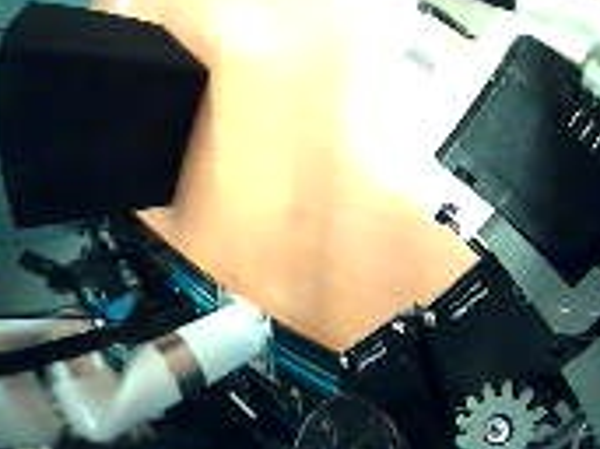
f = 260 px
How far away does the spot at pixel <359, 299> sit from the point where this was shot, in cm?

27 cm

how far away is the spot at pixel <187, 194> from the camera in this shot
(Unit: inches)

17 in

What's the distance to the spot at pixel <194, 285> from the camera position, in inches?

24 in

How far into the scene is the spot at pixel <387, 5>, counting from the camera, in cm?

16 cm

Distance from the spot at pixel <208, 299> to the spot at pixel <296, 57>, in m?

0.52 m

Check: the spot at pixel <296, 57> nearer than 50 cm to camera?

Yes

